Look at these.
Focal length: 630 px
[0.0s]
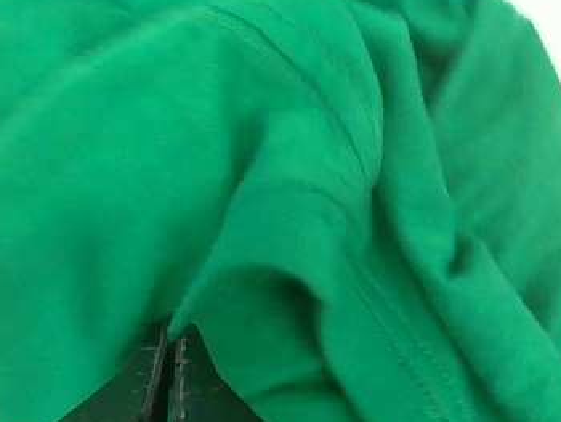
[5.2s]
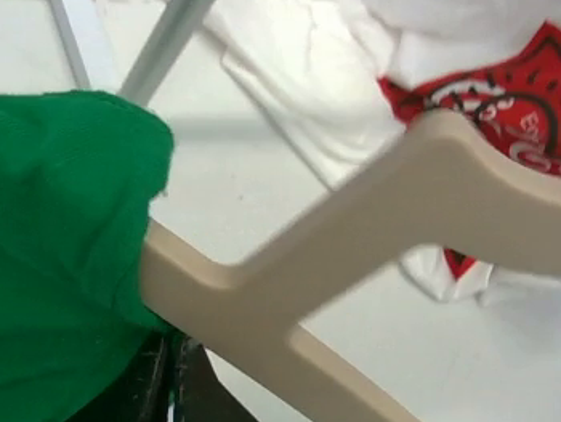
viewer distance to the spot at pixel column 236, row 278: 118 millimetres
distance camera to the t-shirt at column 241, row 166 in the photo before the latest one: 167 millimetres
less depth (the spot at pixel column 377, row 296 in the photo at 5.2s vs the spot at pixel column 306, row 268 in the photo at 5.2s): the spot at pixel column 306, row 268 in the photo at 5.2s
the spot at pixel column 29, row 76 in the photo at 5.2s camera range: 501 millimetres
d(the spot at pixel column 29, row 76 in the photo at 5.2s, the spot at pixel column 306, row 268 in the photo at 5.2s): 463 millimetres
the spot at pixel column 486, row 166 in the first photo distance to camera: 193 millimetres
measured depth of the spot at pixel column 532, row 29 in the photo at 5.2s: 629 millimetres
